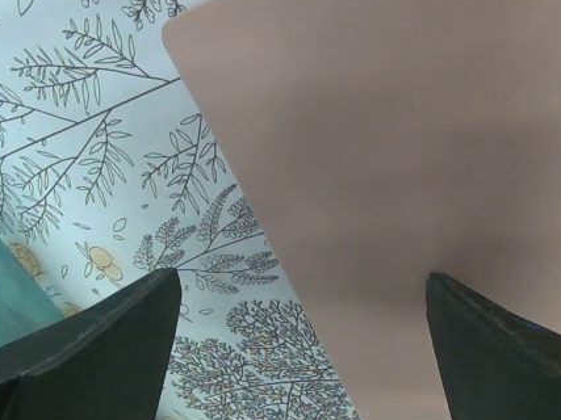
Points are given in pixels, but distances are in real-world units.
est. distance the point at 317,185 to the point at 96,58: 0.074 m.
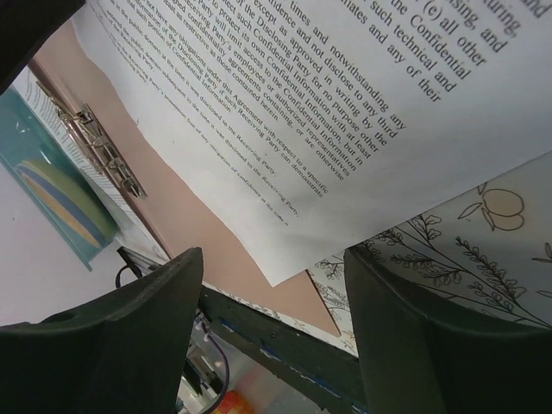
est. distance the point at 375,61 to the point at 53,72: 0.335 m.
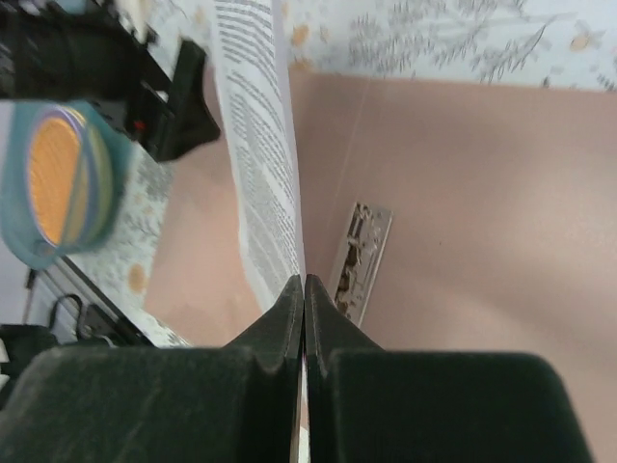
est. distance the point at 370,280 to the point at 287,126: 0.192 m.
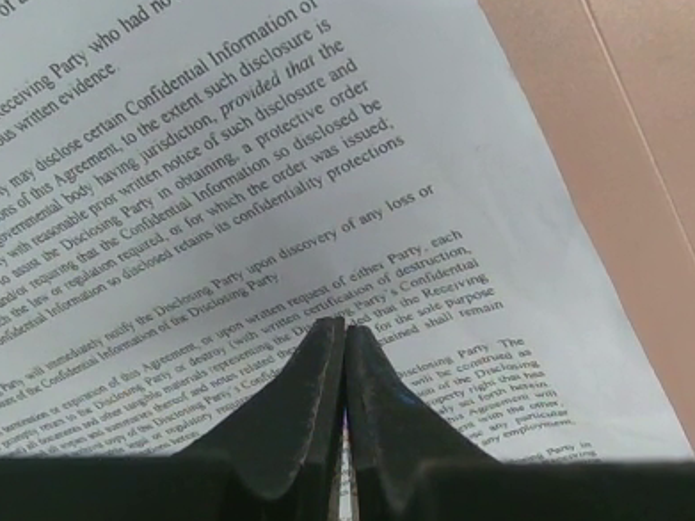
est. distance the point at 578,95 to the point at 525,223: 0.030 m.
